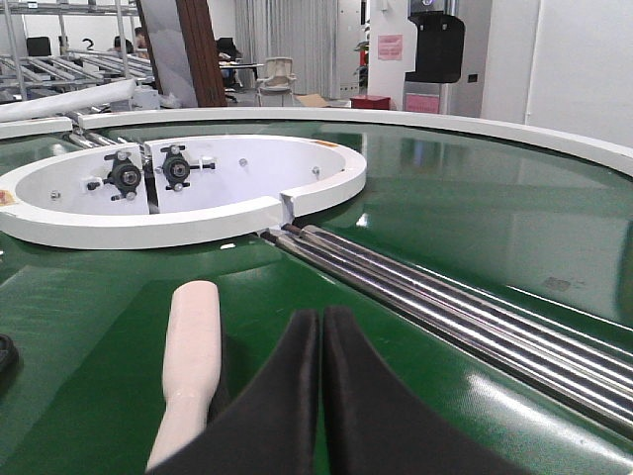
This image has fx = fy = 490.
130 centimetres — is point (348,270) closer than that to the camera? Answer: Yes
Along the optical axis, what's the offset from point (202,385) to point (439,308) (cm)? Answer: That's about 20.0 centimetres.
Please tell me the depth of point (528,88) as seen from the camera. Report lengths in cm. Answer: Depth: 335.4 centimetres.
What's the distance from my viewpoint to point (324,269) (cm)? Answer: 57.7 centimetres, roughly.
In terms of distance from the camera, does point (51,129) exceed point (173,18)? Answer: No
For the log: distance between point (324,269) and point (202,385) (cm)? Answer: Around 30.2 centimetres.
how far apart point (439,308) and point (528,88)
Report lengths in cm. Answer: About 330.1 centimetres, straight-line.
